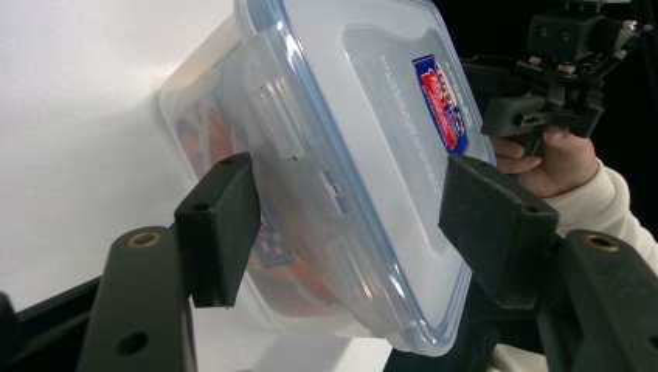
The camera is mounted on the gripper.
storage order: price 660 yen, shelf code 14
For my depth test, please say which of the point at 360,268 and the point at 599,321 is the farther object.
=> the point at 360,268
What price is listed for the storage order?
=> The listed price is 660 yen.
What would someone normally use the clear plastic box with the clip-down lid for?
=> Storing food
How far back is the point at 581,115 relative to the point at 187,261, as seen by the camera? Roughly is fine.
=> 15 cm
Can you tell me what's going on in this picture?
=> A clear plastic container with a blue-edged lid is tilted between two black gripper jaws, while a person's hand in a pale sleeve holds a black device behind it.
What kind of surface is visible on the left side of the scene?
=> It is a plain white surface, like a tabletop.
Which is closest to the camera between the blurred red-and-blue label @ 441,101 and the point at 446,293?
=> the point at 446,293
